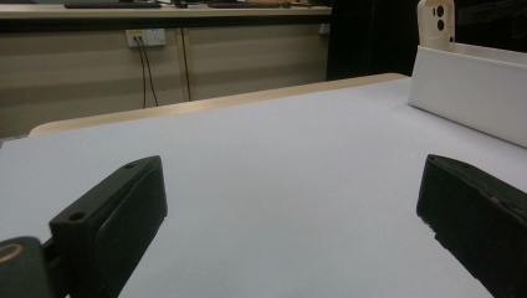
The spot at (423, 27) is 12.1 centimetres above the table.
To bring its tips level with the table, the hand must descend 10.0 centimetres.
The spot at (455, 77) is 6.7 centimetres above the table.
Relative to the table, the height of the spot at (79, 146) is 0.0 centimetres.
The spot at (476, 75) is 7.6 centimetres above the table.
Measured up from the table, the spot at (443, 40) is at 10.2 centimetres.
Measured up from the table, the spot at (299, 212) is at 0.0 centimetres.
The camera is 16.3 centimetres above the table.
